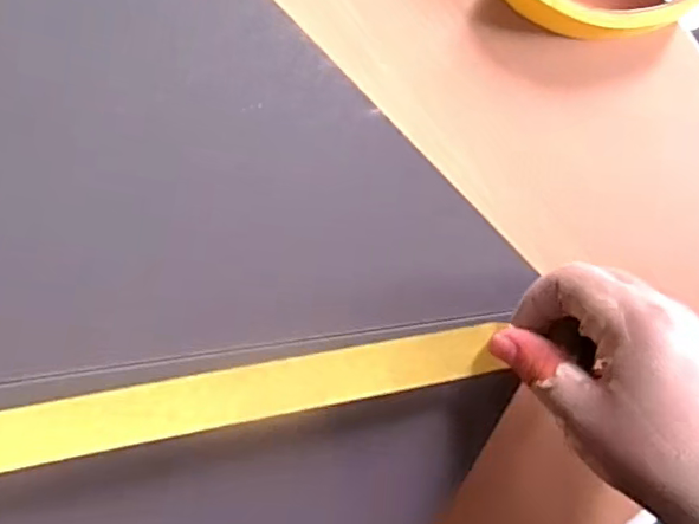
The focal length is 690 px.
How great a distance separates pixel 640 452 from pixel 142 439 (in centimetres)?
22.8

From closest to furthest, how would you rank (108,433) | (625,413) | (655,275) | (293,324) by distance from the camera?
1. (625,413)
2. (108,433)
3. (293,324)
4. (655,275)

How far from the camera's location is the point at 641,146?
1.316ft

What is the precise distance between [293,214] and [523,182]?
13.7 cm

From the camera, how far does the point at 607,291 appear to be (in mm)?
309

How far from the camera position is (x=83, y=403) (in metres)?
0.336

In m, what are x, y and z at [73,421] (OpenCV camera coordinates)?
(-0.126, 0.073, 0.337)

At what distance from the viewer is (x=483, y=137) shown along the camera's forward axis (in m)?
0.392

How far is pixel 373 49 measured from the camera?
380mm

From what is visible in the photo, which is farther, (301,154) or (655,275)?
(655,275)

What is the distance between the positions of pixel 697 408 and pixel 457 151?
0.603 feet

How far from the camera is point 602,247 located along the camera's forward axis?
412 millimetres

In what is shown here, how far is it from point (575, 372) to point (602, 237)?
12.5cm

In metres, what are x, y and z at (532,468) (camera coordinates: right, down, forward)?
(0.104, 0.116, 0.391)

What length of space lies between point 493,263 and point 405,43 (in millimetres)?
134

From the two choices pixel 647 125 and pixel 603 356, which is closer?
pixel 603 356

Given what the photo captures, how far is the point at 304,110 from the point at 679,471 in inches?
9.76

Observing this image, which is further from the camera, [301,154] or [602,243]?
[602,243]

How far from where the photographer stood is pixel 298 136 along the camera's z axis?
36.9 centimetres

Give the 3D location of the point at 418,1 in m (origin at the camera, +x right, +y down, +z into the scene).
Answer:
(0.039, -0.149, 0.383)

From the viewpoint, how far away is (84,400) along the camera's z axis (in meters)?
0.335

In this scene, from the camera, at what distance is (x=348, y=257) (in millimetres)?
374

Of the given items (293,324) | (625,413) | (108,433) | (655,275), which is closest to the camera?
(625,413)
